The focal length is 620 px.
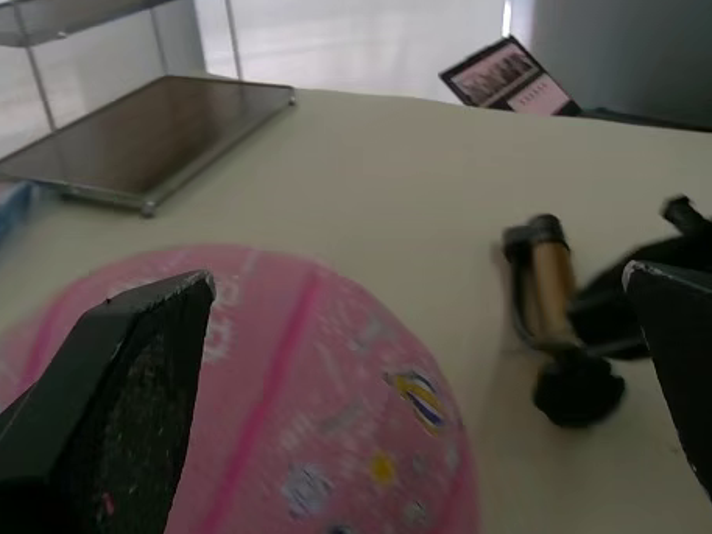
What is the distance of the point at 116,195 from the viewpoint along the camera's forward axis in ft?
1.753

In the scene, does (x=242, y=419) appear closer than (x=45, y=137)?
Yes

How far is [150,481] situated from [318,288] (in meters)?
0.117

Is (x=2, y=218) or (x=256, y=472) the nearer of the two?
(x=256, y=472)

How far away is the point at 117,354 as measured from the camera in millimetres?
68

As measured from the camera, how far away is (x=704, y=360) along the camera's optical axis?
0.265 feet

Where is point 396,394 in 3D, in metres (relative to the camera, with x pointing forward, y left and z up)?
(0.171, -0.011, -0.035)

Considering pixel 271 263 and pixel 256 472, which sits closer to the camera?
pixel 256 472

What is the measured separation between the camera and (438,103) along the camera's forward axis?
0.731 meters

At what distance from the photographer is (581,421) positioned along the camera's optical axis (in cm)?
32.3

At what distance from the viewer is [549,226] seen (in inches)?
16.92

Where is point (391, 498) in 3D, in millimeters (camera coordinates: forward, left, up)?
(151, -9, -56)

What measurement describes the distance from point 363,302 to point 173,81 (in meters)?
0.681

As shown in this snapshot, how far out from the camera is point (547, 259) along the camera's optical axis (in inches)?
16.02

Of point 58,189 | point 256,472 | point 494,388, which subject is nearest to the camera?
point 256,472

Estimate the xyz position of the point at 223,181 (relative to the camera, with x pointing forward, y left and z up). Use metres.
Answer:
(0.587, 0.128, 0.083)

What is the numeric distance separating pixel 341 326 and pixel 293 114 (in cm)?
58.7

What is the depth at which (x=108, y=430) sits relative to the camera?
0.065m

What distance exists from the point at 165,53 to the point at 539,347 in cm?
79.4

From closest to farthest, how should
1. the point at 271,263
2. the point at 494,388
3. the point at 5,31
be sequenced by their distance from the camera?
the point at 271,263
the point at 494,388
the point at 5,31

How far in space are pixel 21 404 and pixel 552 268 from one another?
37.3cm

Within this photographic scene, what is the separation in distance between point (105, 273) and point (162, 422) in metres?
0.106

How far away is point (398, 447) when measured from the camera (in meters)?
0.160
